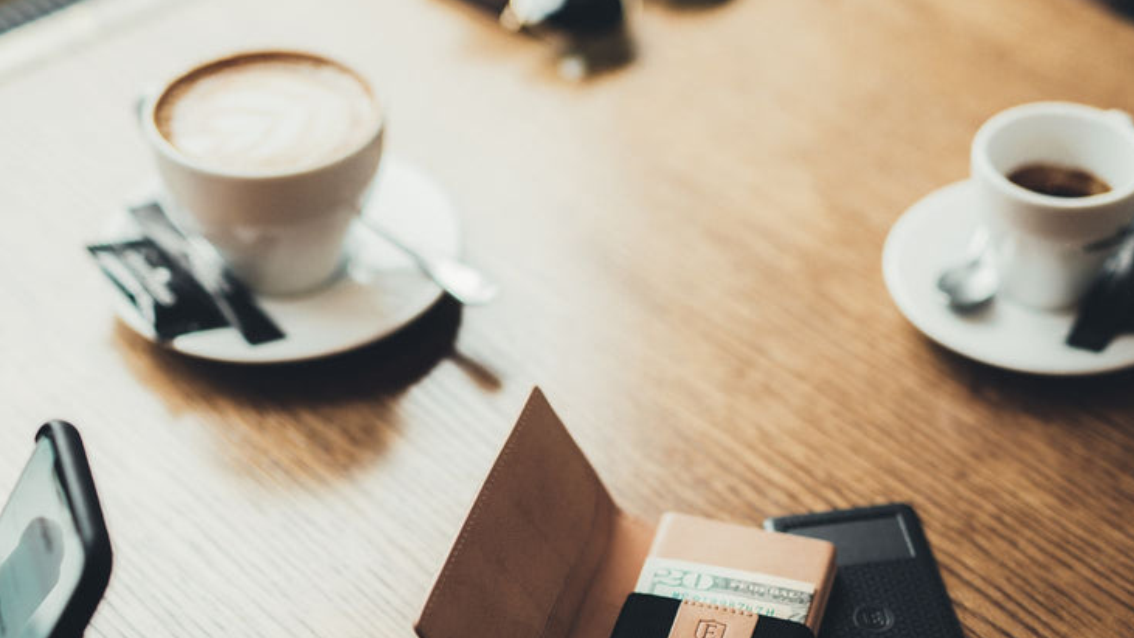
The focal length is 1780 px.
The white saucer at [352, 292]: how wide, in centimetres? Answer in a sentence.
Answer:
The real-world width of the white saucer at [352, 292] is close to 14.3 centimetres.
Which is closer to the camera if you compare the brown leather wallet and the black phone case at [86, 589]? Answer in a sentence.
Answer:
Between the black phone case at [86, 589] and the brown leather wallet, the nearer to the camera turns out to be the black phone case.
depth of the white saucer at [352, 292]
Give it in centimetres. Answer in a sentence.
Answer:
The distance between the lens and the white saucer at [352, 292] is 82.6 centimetres.
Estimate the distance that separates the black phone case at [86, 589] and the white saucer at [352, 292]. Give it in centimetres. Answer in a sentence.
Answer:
Between the black phone case at [86, 589] and the white saucer at [352, 292], the distance is 27.7 centimetres.
